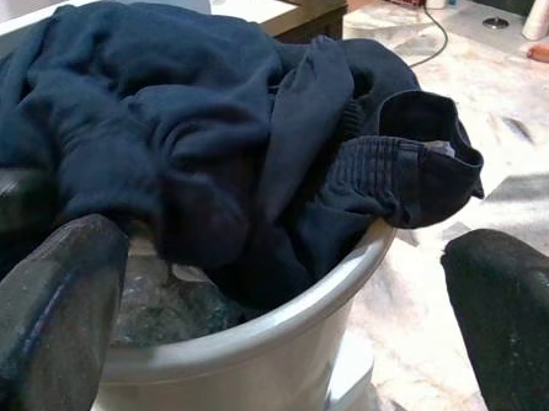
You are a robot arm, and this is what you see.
Q: Estimate the camera's range to point (42,135). In inches, please. Reply in plain English.
A: 10.2 inches, roughly.
Q: From where this photo was taken, how far away is point (501,268), in inches? Reply in plain English.
A: 3.3 inches.
Q: How far is point (60,155) from where the picture was taken, in inches? Reply in plain English.
A: Somewhere near 9.9 inches.
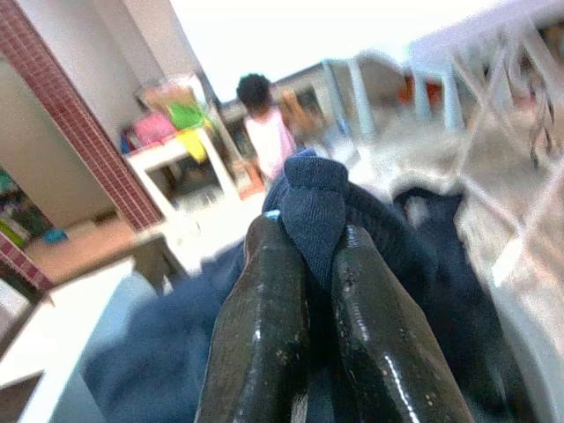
Q: Estimate the camera's range to point (337,302). In inches, please. Reply in plain English.
A: 2.5 inches, roughly.
Q: From where this photo was taken, how far away is point (320,380), in inches? Reply in plain English.
A: 2.8 inches.
Q: How far is point (327,188) from where the picture was taken, in inches? Reply in plain English.
A: Somewhere near 3.1 inches.
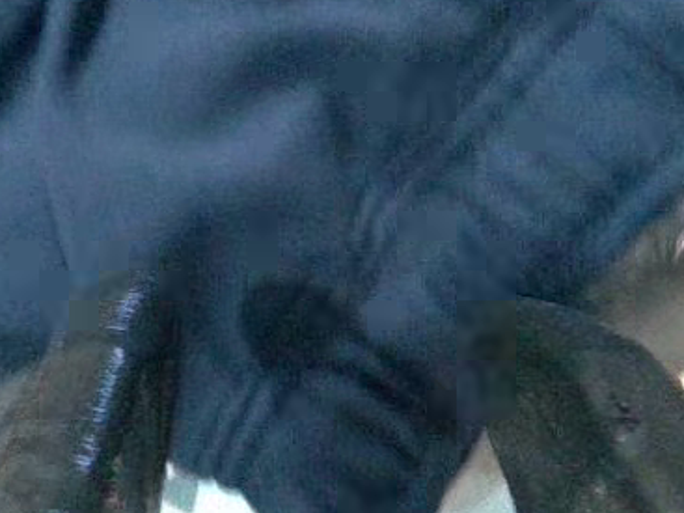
Q: Estimate the camera's range to point (189,69). In inches, please. Reply in plain English.
A: 5.2 inches, roughly.
Q: From where this photo was taken, how far away is point (241,368), in inches? Reply in plain English.
A: 5.3 inches.
Q: How far is point (593,21) from where the picture was taken, in inches? Reply in plain English.
A: Somewhere near 5.2 inches.
